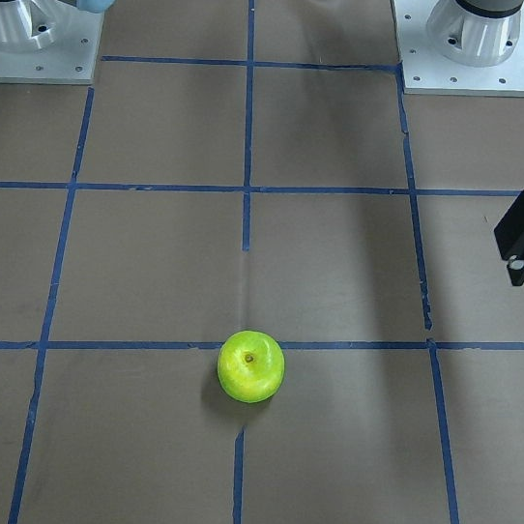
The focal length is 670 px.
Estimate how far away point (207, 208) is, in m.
0.950
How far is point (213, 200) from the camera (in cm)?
95.6
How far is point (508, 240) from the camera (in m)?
0.510
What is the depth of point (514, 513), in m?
0.767
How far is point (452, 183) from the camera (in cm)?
99.2
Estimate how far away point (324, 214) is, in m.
0.953
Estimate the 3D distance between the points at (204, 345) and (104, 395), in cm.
13.3
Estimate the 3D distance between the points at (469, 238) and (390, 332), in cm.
18.9
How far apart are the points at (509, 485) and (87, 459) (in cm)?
48.7
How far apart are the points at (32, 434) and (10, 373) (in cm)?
8.5
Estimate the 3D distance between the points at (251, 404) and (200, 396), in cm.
6.4
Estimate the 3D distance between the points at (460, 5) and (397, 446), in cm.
66.9
